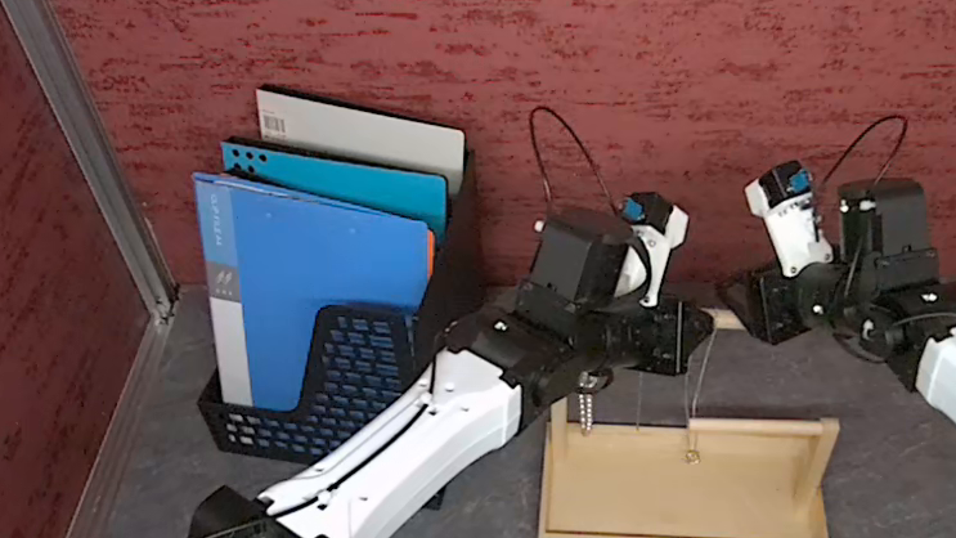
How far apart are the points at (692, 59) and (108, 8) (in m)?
0.611
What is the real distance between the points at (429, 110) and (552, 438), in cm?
39.6
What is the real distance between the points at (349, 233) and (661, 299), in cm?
31.8
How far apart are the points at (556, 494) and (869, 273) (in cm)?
46.1
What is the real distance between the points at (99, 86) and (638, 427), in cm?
70.9
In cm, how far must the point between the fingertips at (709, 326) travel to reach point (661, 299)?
10.8
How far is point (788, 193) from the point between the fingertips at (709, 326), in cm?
13.7
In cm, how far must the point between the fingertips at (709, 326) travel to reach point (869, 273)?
17.7
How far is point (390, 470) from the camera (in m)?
0.553
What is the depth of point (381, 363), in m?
0.893
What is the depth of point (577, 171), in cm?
111.5
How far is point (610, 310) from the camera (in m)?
0.734
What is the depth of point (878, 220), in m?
0.695
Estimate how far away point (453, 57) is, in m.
0.999
